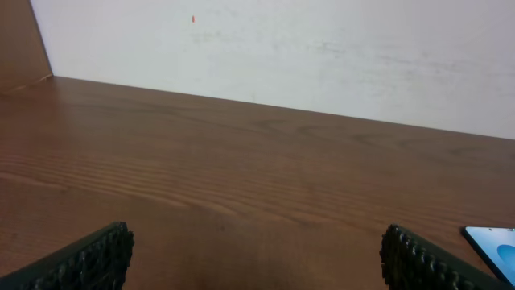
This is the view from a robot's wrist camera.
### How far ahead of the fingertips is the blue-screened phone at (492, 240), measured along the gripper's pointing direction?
Approx. 0.161 meters.

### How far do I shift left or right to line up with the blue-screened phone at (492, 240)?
It's 0.284 meters right.

